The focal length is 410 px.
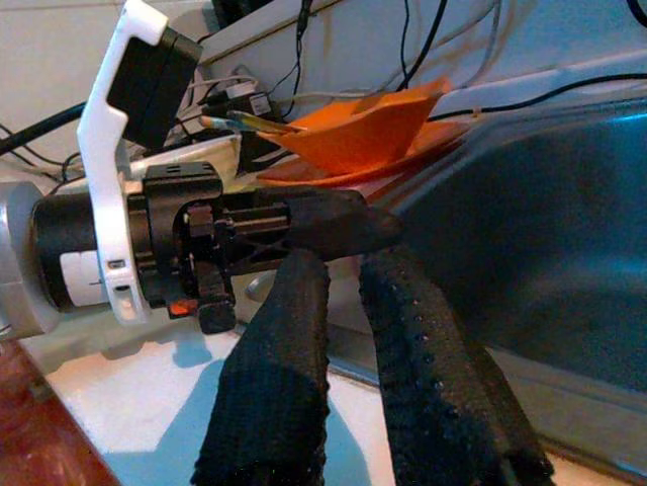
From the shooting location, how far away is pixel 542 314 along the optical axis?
1.273 feet

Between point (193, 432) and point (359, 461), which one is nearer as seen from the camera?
point (359, 461)

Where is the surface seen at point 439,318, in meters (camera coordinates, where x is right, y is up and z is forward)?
(0.021, -0.014, 0.072)

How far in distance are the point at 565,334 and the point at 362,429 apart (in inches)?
12.99

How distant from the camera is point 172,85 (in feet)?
0.486

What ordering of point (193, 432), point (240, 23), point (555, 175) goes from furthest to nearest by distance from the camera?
point (240, 23), point (555, 175), point (193, 432)

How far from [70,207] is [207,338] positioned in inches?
3.21

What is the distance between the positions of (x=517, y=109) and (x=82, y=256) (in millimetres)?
503

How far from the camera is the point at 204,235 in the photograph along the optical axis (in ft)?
0.518

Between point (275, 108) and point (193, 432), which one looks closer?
point (193, 432)

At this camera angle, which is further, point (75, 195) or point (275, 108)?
point (275, 108)

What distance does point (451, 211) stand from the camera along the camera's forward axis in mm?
334

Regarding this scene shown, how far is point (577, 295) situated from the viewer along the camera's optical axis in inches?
15.56

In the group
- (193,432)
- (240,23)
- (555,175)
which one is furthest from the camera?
(240,23)

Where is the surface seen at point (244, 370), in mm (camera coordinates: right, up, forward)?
(-12, -21, 65)

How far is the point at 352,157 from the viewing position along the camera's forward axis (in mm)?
379

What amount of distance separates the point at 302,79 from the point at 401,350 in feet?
2.371

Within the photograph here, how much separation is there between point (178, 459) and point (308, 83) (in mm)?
684

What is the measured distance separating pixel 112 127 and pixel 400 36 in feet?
1.667

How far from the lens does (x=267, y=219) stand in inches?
6.58

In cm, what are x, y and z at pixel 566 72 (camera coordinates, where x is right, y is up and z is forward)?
(27.5, 18.7, 45.3)

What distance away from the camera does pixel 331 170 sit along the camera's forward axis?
0.400 meters

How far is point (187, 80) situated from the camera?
0.492ft
